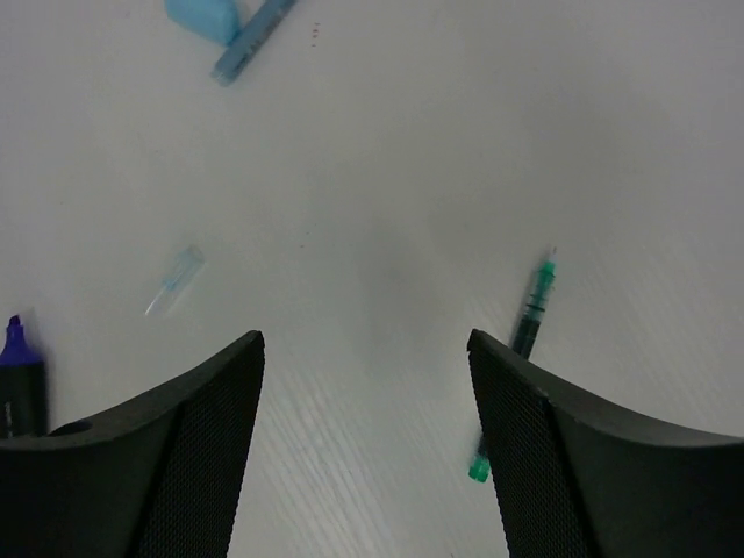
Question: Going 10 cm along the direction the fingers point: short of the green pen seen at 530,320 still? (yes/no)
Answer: no

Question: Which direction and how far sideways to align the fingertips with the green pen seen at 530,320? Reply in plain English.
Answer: Measured sideways from the fingers, the position of the green pen seen at 530,320 is 8 cm right.

